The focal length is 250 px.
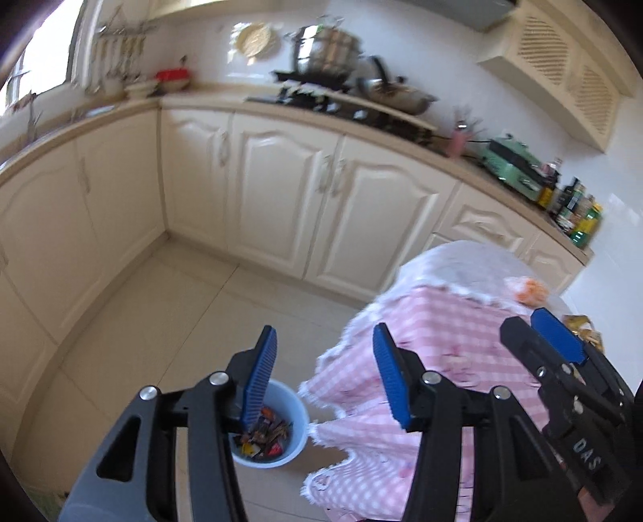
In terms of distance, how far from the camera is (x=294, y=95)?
2.675ft

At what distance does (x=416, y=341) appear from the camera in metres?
0.240

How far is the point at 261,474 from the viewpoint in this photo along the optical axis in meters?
0.558

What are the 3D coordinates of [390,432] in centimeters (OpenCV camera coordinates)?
(7.1, 17.5, 21.7)

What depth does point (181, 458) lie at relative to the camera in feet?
1.688

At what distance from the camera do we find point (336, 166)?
754 mm

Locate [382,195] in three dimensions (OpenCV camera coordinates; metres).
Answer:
(0.194, -0.242, 0.779)

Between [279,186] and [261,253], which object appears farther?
[261,253]

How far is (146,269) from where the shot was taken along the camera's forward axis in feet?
3.298

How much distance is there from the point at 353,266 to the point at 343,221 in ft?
0.672

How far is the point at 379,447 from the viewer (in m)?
0.232

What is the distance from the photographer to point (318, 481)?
349 millimetres

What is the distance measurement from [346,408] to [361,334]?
148 millimetres

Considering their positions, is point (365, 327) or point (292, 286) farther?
point (292, 286)

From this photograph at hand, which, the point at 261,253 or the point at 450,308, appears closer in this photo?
the point at 450,308

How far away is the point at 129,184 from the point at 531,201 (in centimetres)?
170.7

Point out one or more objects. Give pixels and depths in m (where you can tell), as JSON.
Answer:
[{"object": "tiled floor", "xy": [168, 321], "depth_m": 0.864}, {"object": "pale blue bin", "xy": [297, 441]}]

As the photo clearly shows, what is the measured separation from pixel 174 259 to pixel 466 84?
172.1cm
